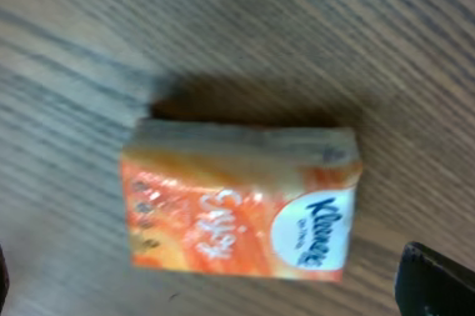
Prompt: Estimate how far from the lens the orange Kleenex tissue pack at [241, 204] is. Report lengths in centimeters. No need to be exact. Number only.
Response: 12

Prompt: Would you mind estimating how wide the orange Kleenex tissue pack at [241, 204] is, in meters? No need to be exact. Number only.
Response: 0.07

